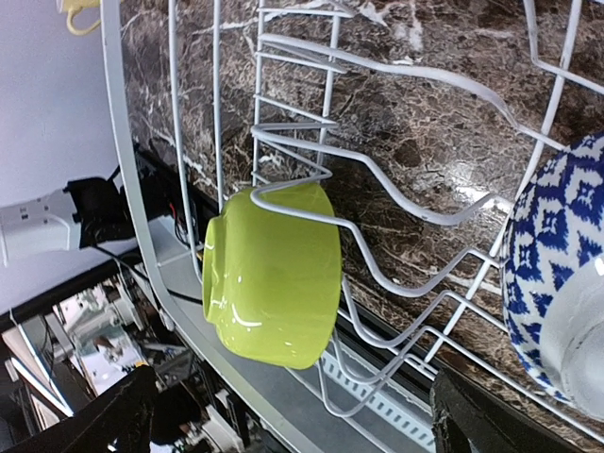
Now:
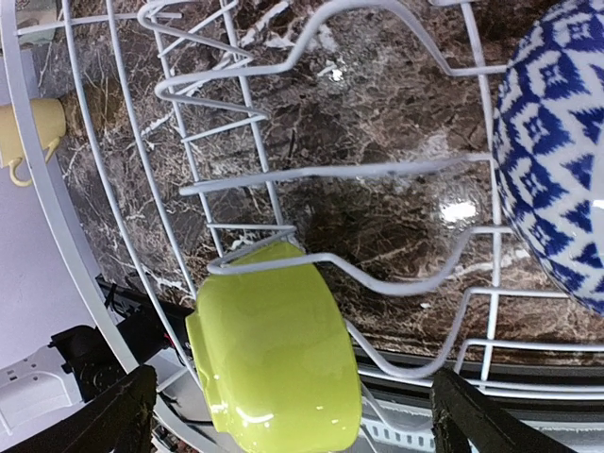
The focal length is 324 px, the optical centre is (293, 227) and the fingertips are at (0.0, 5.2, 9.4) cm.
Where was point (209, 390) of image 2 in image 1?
[215, 288]
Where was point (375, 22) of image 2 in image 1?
[463, 46]
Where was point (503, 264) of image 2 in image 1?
[480, 287]
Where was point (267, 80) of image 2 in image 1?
[347, 42]
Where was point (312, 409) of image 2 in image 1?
[291, 331]
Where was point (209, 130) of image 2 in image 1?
[279, 56]
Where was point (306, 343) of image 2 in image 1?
[304, 276]
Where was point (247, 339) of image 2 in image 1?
[260, 256]
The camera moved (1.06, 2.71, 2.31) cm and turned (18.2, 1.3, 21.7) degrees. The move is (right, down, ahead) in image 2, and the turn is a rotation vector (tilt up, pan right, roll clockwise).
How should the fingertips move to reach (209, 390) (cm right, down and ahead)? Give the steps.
Match in image 1: (215, 288)
Lens distortion: too large to triangulate
Depth ≈ 11.2 cm
Right of the camera ≈ -3.3 cm
Down from the camera ≈ 6.3 cm
From the fingertips = (right, down, depth) - fingertips = (-3.3, 6.3, 11.2) - (0.0, 5.2, 9.4) = (-3.3, 1.1, 1.8) cm
Between the fingers? maybe
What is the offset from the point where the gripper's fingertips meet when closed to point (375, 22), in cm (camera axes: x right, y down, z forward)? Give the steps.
Match in image 1: (463, 46)
Lens distortion: too large to triangulate
Depth ≈ 12.5 cm
Right of the camera ≈ 3.8 cm
Down from the camera ≈ -9.4 cm
From the fingertips = (right, down, depth) - fingertips = (3.8, -9.4, 12.5) - (0.0, 5.2, 9.4) = (3.8, -14.6, 3.1) cm
Between the fingers? no
